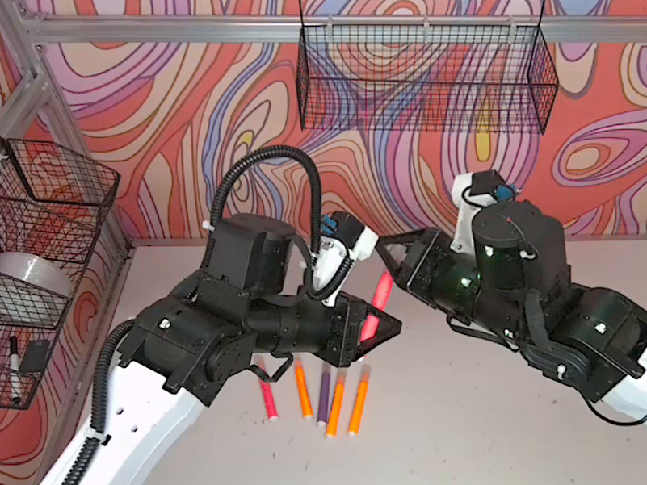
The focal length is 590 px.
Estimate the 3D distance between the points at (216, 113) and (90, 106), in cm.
21.2
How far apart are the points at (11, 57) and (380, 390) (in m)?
0.79
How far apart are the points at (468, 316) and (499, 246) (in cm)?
10.5
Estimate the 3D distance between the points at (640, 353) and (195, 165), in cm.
92.5
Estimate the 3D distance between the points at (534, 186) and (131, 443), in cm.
97.1
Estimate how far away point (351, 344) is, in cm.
59.5
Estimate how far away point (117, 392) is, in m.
0.44
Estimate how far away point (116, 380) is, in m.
0.45
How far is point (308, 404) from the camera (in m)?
0.98
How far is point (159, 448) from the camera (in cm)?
45.2
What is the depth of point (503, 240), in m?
0.46
